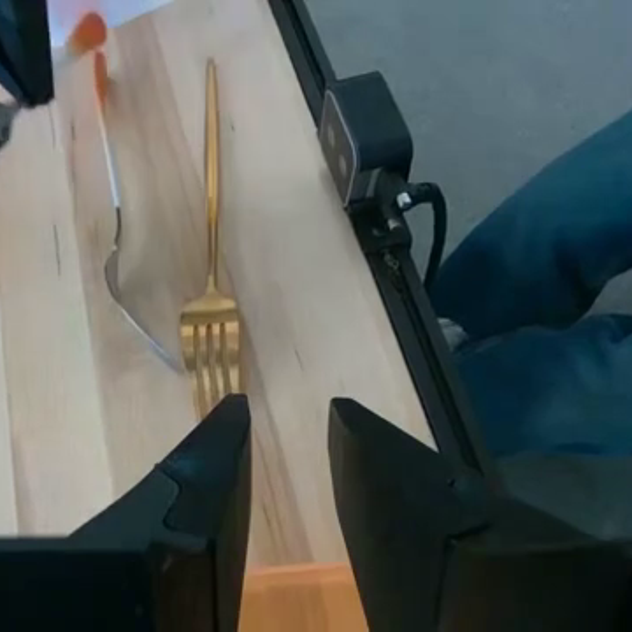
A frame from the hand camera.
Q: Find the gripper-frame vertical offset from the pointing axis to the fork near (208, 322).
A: Move 3.3 centimetres down.
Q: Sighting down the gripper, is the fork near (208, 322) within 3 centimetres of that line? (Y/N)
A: N
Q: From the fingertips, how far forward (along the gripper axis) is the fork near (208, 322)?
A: Around 14.7 centimetres to go.
